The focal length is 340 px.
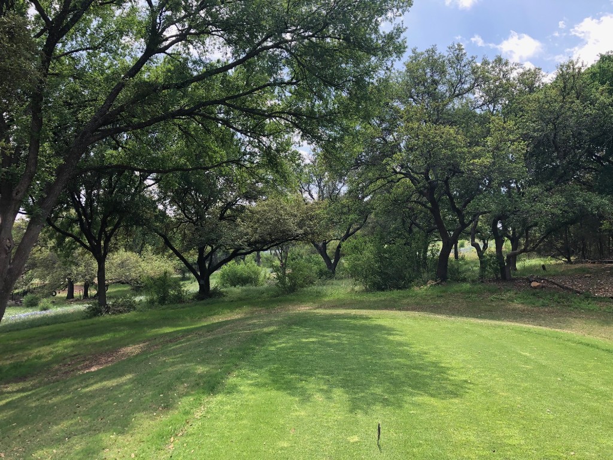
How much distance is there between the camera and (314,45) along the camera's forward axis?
1122 centimetres

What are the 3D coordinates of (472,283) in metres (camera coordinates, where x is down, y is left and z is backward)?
(3.46, -10.81, -21.89)

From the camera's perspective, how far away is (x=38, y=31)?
11977 millimetres

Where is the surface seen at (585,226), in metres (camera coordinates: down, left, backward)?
(-0.32, -23.05, -27.67)

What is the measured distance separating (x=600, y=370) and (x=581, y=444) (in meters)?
4.13

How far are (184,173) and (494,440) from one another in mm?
20266

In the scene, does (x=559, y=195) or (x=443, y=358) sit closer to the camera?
(x=443, y=358)

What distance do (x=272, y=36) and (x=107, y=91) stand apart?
23.9 feet

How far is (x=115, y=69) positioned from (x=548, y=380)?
18402 millimetres

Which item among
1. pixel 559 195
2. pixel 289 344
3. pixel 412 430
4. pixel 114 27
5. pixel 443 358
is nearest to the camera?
pixel 412 430

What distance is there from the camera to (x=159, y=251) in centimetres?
2806

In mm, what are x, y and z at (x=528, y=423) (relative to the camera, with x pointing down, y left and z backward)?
(2491, -2861, -4312)

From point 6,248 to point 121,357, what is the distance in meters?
4.71

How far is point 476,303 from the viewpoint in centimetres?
1761

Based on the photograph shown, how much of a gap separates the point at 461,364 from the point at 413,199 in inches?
871

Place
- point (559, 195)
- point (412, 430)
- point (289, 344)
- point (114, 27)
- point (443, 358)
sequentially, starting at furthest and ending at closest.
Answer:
point (559, 195) → point (114, 27) → point (289, 344) → point (443, 358) → point (412, 430)

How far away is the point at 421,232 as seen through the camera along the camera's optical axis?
27.3 m

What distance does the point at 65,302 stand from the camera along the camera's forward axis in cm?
4041

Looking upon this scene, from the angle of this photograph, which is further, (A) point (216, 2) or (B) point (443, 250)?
(B) point (443, 250)

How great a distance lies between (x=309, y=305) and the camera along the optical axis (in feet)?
67.1

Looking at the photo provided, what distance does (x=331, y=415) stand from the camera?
179 inches

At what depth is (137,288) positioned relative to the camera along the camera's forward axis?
4300cm

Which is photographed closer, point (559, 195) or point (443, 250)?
point (559, 195)
